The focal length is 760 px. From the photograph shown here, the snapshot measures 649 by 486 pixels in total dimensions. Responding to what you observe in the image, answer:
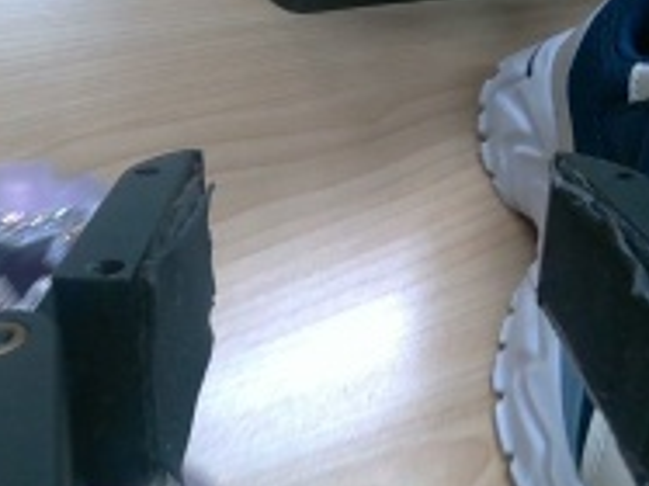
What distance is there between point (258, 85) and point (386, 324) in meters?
0.10

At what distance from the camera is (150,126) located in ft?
0.83

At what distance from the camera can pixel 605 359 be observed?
9.3 cm

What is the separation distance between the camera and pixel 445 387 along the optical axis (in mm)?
232

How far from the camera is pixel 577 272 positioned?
3.92 inches

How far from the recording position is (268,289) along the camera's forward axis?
0.762 ft

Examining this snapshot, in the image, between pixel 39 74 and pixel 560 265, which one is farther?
pixel 39 74

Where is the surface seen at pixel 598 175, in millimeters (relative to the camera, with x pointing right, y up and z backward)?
(37, 9, -102)

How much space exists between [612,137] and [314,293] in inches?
3.96

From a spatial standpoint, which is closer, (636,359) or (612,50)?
(636,359)

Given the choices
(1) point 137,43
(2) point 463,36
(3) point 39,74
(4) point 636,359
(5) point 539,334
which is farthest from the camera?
(2) point 463,36

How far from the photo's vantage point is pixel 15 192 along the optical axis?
0.18 m

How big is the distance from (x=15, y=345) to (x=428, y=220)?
208 millimetres

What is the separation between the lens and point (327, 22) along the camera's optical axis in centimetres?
31.5

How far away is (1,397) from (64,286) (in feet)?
0.05

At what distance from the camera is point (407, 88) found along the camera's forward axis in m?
0.31

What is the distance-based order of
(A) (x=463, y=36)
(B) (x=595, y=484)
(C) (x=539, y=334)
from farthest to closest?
(A) (x=463, y=36) → (C) (x=539, y=334) → (B) (x=595, y=484)

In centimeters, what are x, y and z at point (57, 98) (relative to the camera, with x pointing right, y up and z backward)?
(-8.8, 4.8, -24.8)

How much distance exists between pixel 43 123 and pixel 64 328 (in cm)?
18.2

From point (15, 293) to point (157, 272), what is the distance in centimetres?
9.2

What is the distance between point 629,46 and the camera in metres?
0.23

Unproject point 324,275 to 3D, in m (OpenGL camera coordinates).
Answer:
(0.000, -0.010, -0.241)
